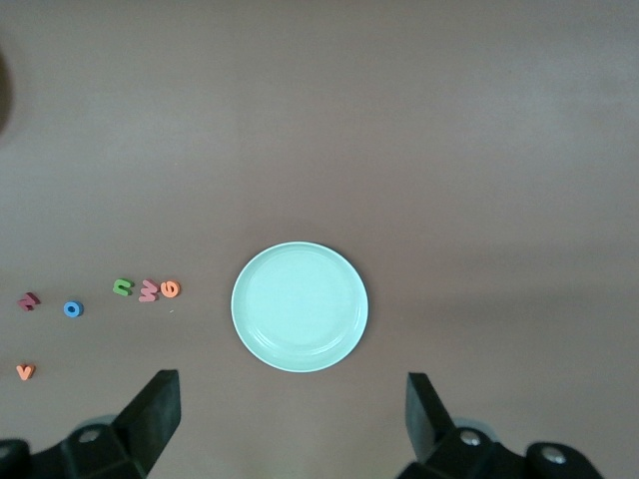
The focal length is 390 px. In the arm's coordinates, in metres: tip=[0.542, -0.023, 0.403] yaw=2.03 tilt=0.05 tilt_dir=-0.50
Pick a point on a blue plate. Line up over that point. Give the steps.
Blue plate: pixel (298, 301)
Going straight down, the gripper lands at: (323, 241)
Offset right in the image ≈ -0.040 m
Offset up in the image ≈ -0.092 m
Image right, in the arm's axes = (cos(yaw), sin(yaw)) = (cos(2.03), sin(2.03)) = (-0.443, 0.896)
Image up, in the arm's axes = (-sin(yaw), cos(yaw)) = (-0.896, -0.443)
Move = offset right × image right + offset up × image up = -0.040 × (-0.443, 0.896) + (-0.092) × (-0.896, -0.443) = (0.100, 0.005) m
Goal = tip + move = (0.542, -0.023) + (0.100, 0.005) = (0.642, -0.018) m
Distance to move = √(0.100² + 0.005²) = 0.100 m
Lined up before the move (within 0.02 m)? 0.100 ≥ 0.02, so no
